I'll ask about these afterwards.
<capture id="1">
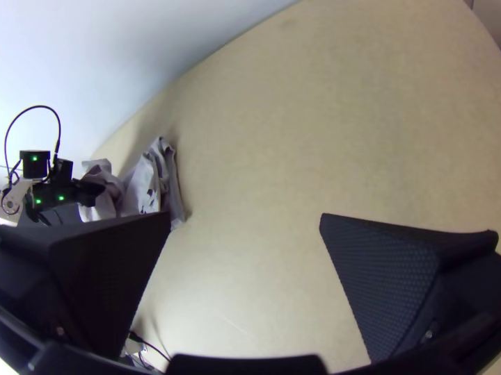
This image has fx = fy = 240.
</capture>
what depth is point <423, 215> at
Approx. 9.0 inches
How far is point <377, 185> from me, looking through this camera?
Approx. 10.4 inches
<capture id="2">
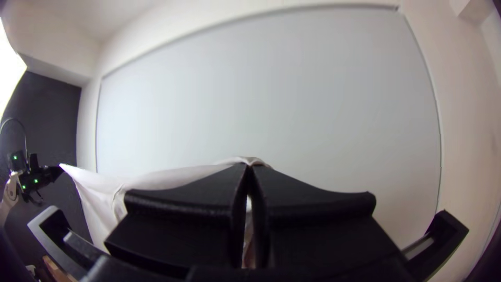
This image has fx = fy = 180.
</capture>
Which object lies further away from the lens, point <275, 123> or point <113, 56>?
Point <113, 56>
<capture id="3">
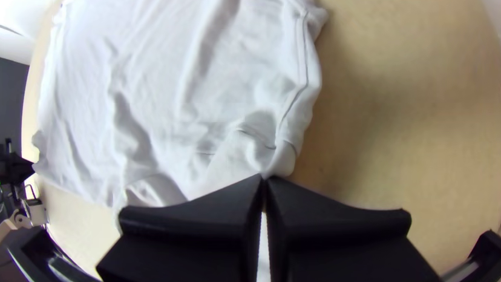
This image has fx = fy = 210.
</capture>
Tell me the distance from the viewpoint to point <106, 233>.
Approx. 9.3 inches
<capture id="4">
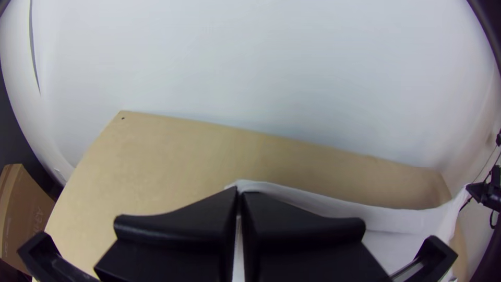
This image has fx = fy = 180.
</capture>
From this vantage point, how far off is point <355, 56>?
Approx. 9.5 inches
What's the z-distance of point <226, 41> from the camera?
Approx. 9.7 inches
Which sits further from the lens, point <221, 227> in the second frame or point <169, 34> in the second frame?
Point <169, 34> in the second frame
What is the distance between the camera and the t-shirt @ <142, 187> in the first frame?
Approx. 19.7 inches
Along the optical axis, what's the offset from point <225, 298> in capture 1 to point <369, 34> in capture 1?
Approx. -4.7 inches
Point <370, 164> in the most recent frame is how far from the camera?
Approx. 13.1 inches
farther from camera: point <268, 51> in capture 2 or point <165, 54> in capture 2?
Point <165, 54> in capture 2
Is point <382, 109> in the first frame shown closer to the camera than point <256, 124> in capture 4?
Yes
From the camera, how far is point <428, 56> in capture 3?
Approx. 5.4 inches
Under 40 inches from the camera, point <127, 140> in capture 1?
Yes
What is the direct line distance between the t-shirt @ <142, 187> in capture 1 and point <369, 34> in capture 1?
Approx. 20.9 inches
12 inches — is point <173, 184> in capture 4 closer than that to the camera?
Yes
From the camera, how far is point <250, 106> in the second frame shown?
Approx. 24.4 inches
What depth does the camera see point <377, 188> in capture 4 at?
Approx. 11.0 inches
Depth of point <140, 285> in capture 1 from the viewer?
Approx. 3.1 inches
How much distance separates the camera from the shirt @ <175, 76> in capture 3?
Approx. 7.8 inches
